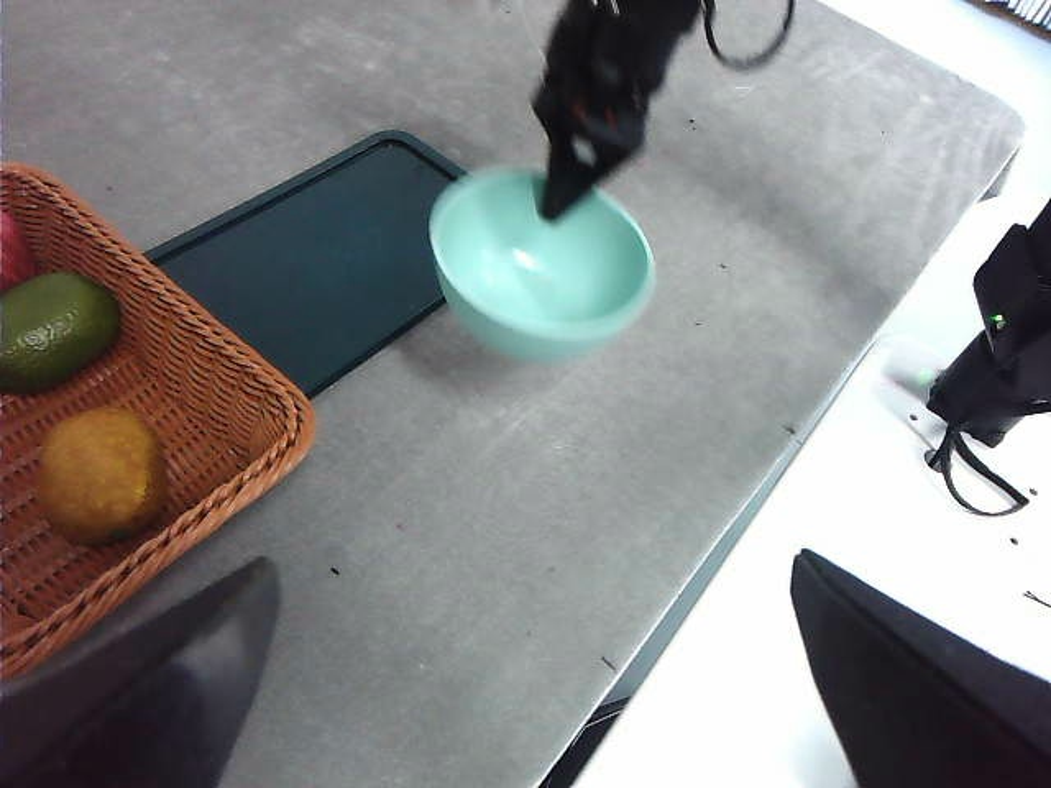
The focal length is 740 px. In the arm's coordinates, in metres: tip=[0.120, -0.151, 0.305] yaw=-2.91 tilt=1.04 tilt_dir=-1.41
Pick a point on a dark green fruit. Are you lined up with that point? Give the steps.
Dark green fruit: pixel (53, 329)
Spot straight below the gripper: below the picture
Error right in the picture: about -0.240 m
Error up in the picture: about 0.231 m
Picture right, in the arm's axes = (cos(yaw), sin(yaw)) = (cos(-2.91), sin(-2.91)) = (-0.973, -0.230)
Picture up, in the arm's axes = (-sin(yaw), cos(yaw)) = (0.230, -0.973)
Move = error right * picture right + error up * picture up = -0.240 * (-0.973, -0.230) + 0.231 * (0.230, -0.973) = (0.287, -0.170) m
Target = tip + move = (0.120, -0.151) + (0.287, -0.170) = (0.407, -0.321) m
Distance to move = sqrt(0.287^2 + (-0.170)^2) = 0.334 m
Lined up (within 0.02 m)? 0.334 >= 0.02, so no
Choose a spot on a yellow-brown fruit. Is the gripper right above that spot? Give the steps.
Yellow-brown fruit: pixel (104, 473)
Spot straight below the gripper: below the picture
Error right in the picture: about -0.187 m
Error up in the picture: about 0.147 m
Picture right, in the arm's axes = (cos(yaw), sin(yaw)) = (cos(-2.91), sin(-2.91)) = (-0.973, -0.230)
Picture up, in the arm's axes = (-sin(yaw), cos(yaw)) = (0.230, -0.973)
Move = error right * picture right + error up * picture up = -0.187 * (-0.973, -0.230) + 0.147 * (0.230, -0.973) = (0.216, -0.100) m
Target = tip + move = (0.120, -0.151) + (0.216, -0.100) = (0.336, -0.251) m
Distance to move = sqrt(0.216^2 + (-0.100)^2) = 0.238 m
Lined up (within 0.02 m)? 0.238 >= 0.02, so no
